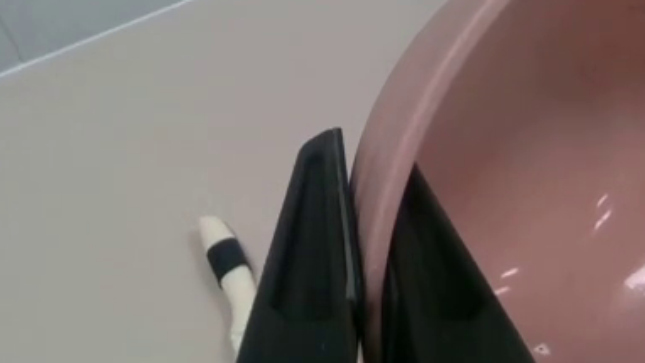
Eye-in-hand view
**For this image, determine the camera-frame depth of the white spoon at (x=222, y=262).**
35.8cm

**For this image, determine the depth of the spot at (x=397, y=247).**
8.6cm

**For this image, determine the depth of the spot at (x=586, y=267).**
15.5cm

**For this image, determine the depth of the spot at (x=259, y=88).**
53.9cm

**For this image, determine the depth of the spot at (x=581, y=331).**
15.3cm

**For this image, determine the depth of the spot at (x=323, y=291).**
7.9cm

